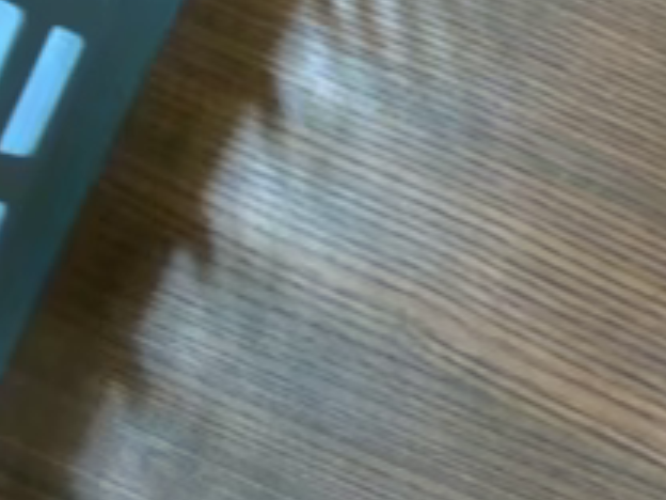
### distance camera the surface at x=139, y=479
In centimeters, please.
26.2 centimeters

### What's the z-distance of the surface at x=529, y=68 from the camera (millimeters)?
237 millimeters

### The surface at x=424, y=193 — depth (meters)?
0.243 meters

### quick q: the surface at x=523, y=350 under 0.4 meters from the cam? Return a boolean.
True

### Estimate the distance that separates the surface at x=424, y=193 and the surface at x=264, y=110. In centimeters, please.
4.5 centimeters

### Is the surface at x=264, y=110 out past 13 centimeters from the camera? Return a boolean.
True

